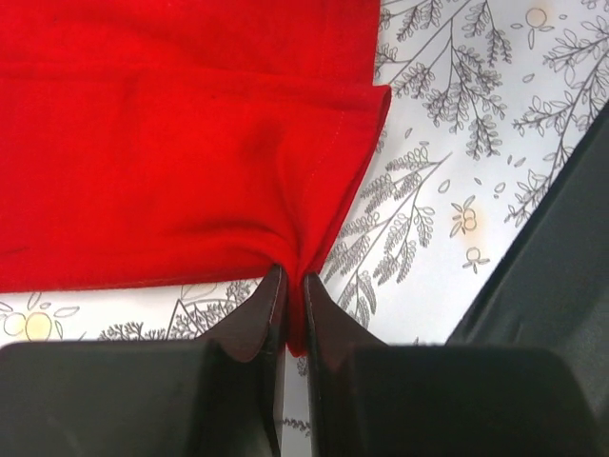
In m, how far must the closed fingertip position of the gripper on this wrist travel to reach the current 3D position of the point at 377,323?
0.039

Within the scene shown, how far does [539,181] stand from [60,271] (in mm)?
202

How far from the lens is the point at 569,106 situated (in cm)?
15.9

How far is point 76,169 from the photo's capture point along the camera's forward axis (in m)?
0.155

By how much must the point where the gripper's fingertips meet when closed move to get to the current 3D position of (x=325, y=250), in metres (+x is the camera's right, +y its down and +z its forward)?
(0.013, -0.010, -0.001)

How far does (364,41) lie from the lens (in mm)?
158

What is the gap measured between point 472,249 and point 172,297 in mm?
125

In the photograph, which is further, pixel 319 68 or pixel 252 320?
pixel 319 68

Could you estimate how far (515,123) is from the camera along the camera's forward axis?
158mm

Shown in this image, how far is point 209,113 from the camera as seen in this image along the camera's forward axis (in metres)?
0.155

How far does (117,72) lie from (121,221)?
0.208 ft

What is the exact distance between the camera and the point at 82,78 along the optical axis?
15.7 centimetres

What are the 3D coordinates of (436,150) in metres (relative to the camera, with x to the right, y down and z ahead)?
(0.059, -0.034, 0.158)

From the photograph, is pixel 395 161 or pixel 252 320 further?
pixel 395 161

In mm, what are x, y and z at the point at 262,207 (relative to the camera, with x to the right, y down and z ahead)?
(-14, -10, 152)

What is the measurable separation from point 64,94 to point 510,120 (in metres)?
0.191

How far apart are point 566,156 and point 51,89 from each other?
8.73 inches

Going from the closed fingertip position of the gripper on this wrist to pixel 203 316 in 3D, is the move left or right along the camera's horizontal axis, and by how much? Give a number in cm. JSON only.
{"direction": "left", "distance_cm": 3.7}

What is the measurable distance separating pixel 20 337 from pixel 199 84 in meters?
0.128

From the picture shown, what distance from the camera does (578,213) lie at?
0.156 metres

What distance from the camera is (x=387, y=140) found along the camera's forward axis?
15.8 centimetres

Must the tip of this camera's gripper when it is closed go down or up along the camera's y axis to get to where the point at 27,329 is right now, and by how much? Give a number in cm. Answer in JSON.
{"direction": "down", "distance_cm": 2.2}

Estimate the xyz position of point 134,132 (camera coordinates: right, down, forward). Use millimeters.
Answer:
(-68, -41, 155)

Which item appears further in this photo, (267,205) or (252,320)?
(267,205)

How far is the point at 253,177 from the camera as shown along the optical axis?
153mm
